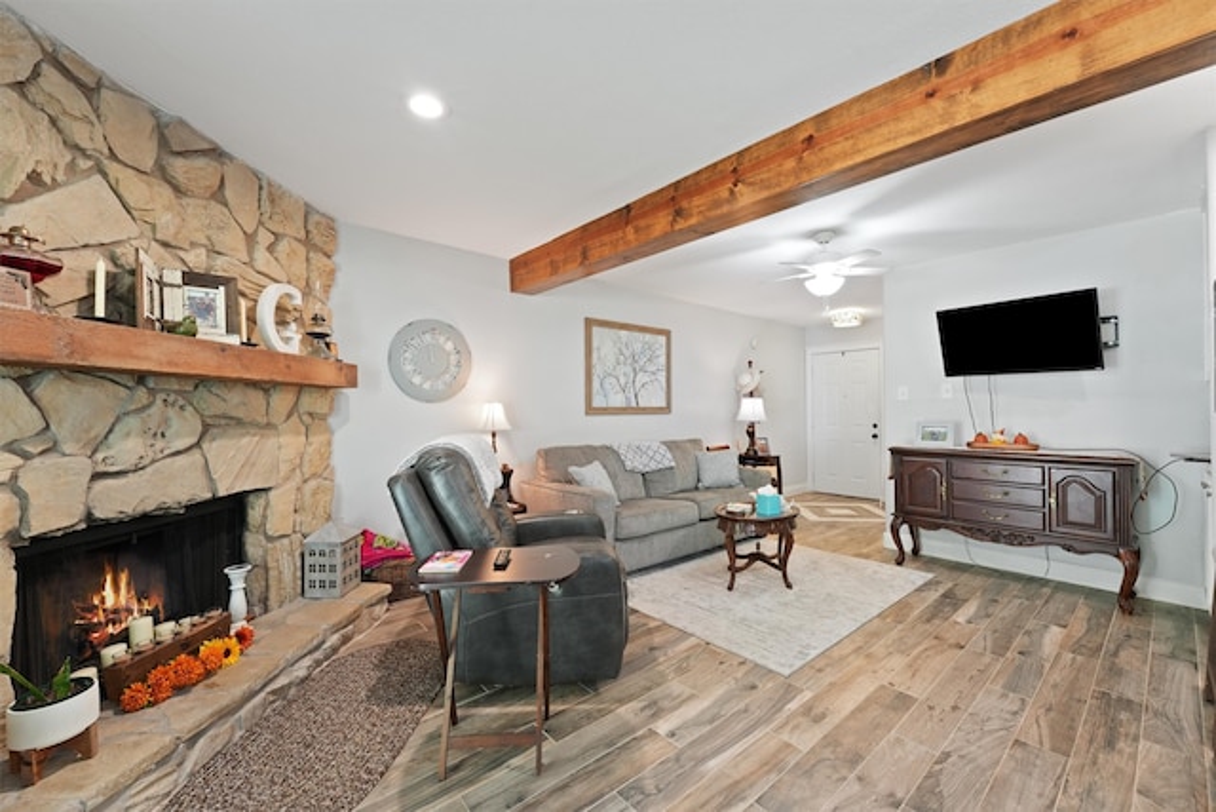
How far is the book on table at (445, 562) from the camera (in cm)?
169.0
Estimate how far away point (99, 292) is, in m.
1.757
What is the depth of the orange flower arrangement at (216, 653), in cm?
195.9
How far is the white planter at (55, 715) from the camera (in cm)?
136.2
